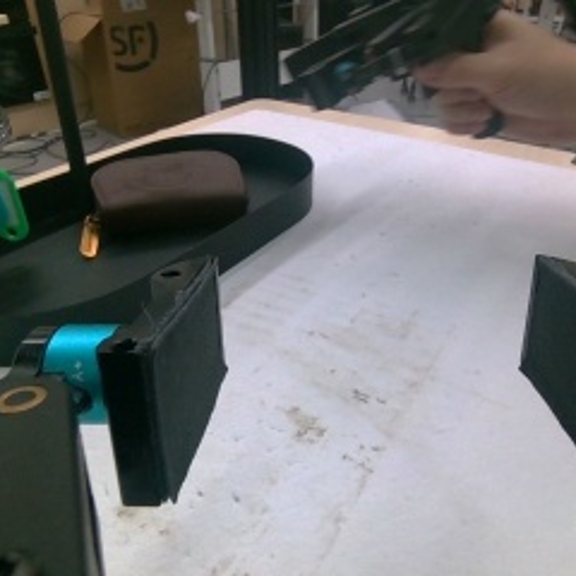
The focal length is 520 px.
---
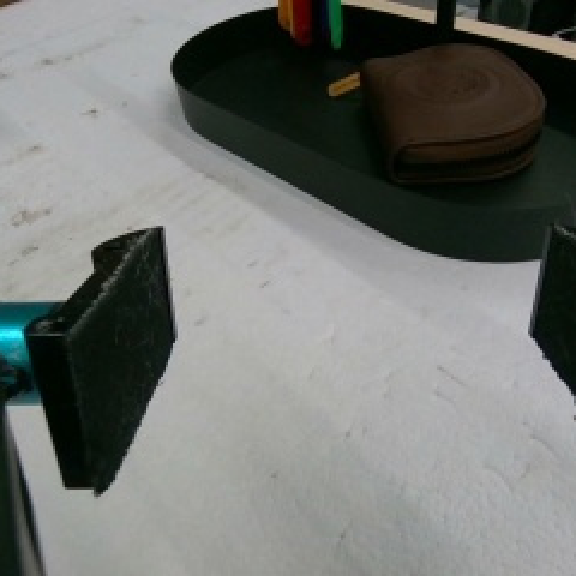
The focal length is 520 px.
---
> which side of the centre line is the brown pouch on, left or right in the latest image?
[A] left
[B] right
[B] right
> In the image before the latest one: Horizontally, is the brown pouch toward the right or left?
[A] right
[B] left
[B] left
